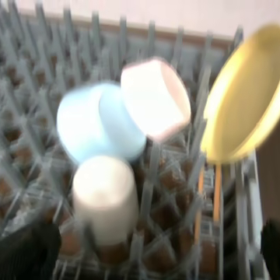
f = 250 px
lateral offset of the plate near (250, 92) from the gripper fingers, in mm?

right: 122 mm

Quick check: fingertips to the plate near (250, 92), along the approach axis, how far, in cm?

around 26.2 cm

